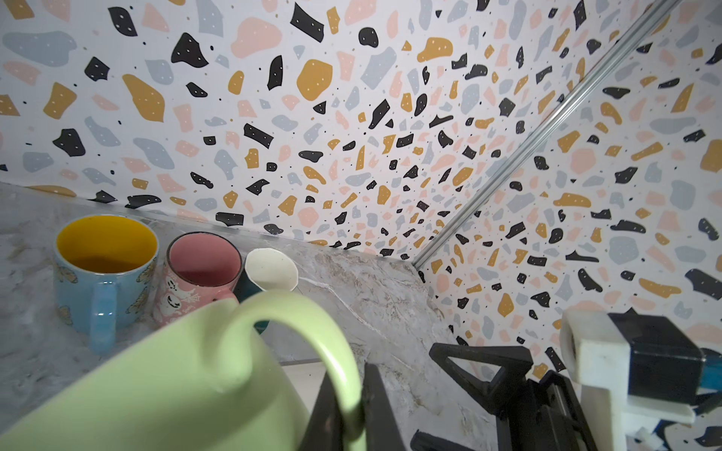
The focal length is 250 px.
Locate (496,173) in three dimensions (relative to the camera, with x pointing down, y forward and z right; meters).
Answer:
(-0.188, 0.796, 0.440)

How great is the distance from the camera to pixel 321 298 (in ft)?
1.843

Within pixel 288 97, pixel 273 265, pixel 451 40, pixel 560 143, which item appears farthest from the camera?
pixel 560 143

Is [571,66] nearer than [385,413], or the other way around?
[385,413]

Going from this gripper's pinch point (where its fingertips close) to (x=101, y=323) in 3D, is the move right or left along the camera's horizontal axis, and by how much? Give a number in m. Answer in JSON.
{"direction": "left", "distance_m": 0.248}

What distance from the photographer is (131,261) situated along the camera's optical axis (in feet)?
1.067

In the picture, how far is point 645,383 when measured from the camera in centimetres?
12.4

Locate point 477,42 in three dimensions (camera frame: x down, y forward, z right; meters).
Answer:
(-0.360, 0.500, 0.239)

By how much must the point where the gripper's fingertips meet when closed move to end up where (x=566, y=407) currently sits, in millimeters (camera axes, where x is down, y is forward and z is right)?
(64, 89, 153)

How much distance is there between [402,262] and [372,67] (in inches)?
23.32

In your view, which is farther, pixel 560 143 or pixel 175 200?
pixel 560 143

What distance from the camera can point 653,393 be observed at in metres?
0.124

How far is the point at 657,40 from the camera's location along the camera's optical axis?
1.951 ft

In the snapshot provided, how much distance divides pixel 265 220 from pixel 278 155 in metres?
0.165

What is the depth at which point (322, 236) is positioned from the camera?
0.711 metres

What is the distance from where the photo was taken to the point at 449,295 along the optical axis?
0.875 m

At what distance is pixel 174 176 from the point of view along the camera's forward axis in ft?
1.508

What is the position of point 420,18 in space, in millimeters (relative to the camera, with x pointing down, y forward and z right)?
(-352, 436, 110)

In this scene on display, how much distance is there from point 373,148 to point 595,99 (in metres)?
0.611

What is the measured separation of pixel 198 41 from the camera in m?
0.351

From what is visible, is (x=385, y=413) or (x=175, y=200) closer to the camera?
(x=385, y=413)

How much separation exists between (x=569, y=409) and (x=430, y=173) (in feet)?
1.932

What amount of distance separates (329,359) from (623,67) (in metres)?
0.973

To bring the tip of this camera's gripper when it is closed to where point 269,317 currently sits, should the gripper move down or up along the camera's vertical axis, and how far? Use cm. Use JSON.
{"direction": "up", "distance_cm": 2.9}

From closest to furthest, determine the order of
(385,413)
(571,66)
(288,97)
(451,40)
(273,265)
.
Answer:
(385,413) → (273,265) → (288,97) → (451,40) → (571,66)

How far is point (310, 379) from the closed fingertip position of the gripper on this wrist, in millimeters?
379

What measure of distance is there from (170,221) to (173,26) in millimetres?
298
